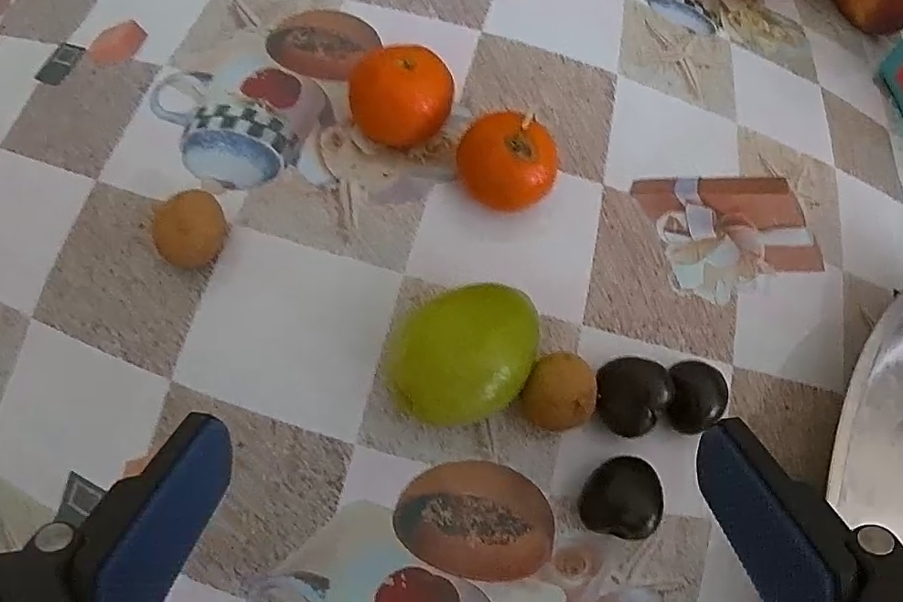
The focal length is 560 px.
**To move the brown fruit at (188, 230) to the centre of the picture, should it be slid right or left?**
right

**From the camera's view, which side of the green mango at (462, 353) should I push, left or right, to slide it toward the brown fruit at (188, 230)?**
right

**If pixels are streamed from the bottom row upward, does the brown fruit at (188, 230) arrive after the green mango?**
yes

